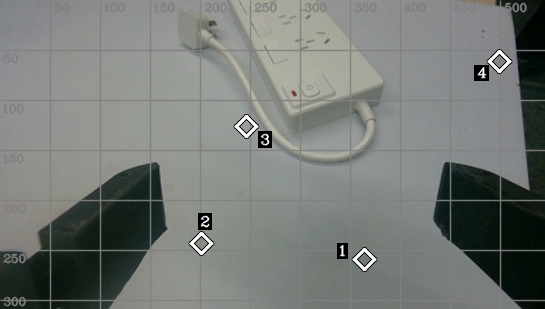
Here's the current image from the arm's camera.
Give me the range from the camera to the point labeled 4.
10.4 inches.
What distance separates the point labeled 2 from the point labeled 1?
4.4 inches.
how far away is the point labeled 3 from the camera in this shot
9.8 inches.
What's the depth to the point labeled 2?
7.8 inches.
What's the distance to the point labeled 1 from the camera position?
7.1 inches.
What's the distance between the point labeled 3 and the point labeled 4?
9.8 inches.
